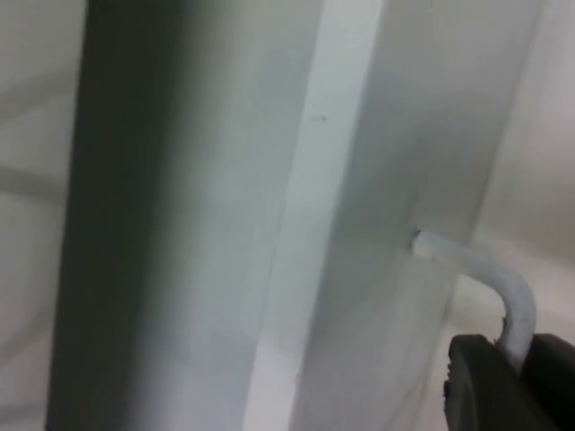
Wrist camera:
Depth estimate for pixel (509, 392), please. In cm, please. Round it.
9cm.
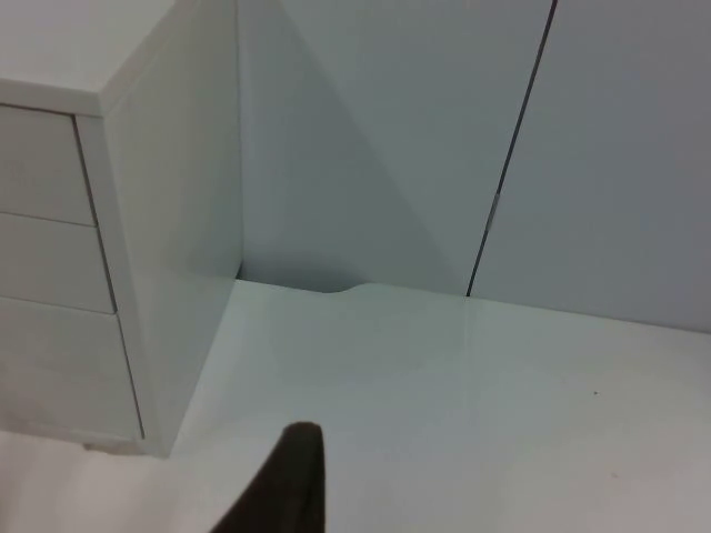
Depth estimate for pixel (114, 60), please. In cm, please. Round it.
37cm.
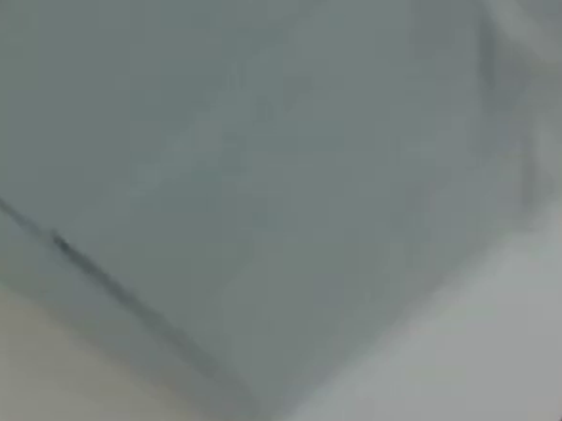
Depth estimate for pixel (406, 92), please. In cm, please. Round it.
33cm.
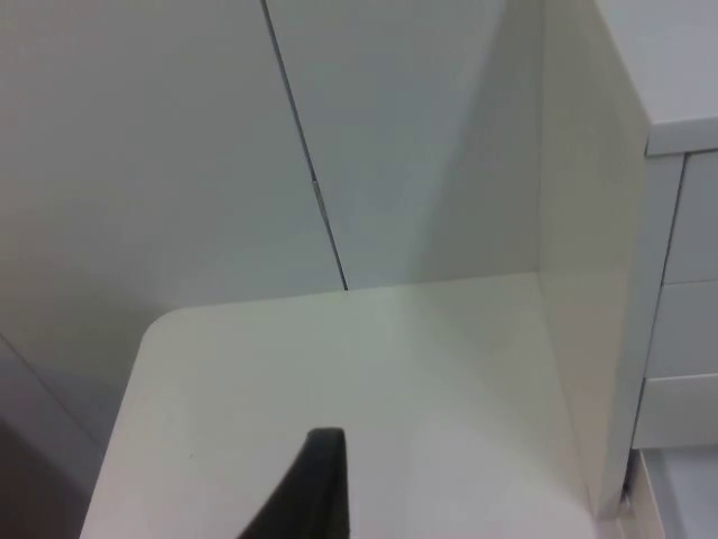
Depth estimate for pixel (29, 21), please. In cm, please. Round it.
52cm.
